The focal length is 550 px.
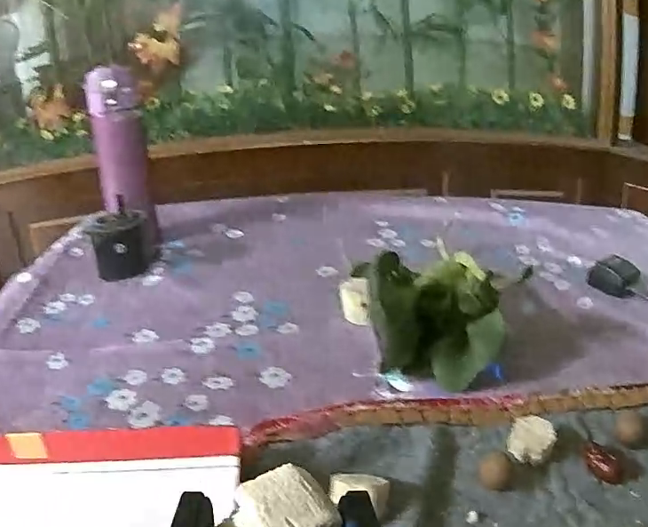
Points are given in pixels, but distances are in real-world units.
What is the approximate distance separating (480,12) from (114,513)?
151.2 centimetres

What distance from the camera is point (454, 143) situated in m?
1.40

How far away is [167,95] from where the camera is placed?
4.469ft

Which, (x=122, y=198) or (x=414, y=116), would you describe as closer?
(x=122, y=198)

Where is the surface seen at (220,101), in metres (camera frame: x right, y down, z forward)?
(-0.263, -0.435, 1.395)

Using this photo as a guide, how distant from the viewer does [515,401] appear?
0.34 m

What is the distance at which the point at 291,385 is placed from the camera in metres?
0.38

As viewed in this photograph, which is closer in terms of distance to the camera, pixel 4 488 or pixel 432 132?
pixel 4 488

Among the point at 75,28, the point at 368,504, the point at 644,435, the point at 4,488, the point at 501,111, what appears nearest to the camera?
the point at 368,504

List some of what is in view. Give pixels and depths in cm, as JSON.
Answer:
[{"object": "purple bottle", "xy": [121, 139], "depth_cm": 59.2}, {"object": "purple flowered cloth", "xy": [168, 335], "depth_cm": 44.9}, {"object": "black cup", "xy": [121, 246], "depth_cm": 55.2}]

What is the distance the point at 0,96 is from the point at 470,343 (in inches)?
57.51

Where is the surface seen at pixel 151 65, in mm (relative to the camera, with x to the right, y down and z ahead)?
(-425, -525, 1302)

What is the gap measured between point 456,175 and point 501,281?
37.67 inches

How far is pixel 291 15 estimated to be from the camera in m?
1.33

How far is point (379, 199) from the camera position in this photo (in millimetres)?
768

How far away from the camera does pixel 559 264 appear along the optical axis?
22.74 inches

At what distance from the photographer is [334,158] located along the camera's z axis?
1386 millimetres

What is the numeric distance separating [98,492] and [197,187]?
46.14 inches
